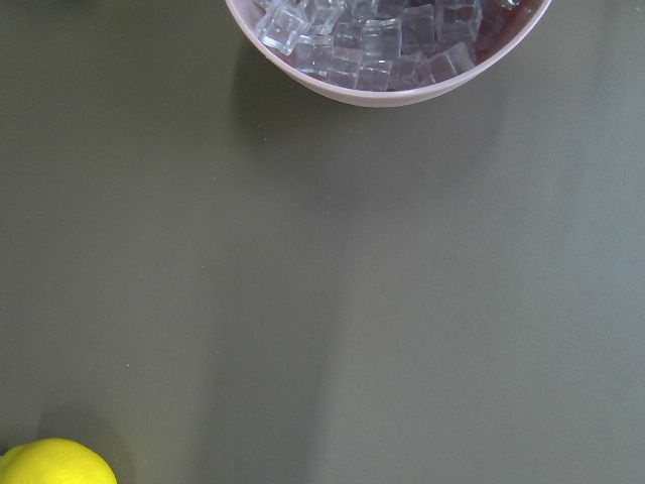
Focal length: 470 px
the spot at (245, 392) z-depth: 0.349 m
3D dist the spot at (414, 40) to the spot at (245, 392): 0.272 m
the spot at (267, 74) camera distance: 0.361 m
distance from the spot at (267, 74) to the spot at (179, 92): 0.071 m
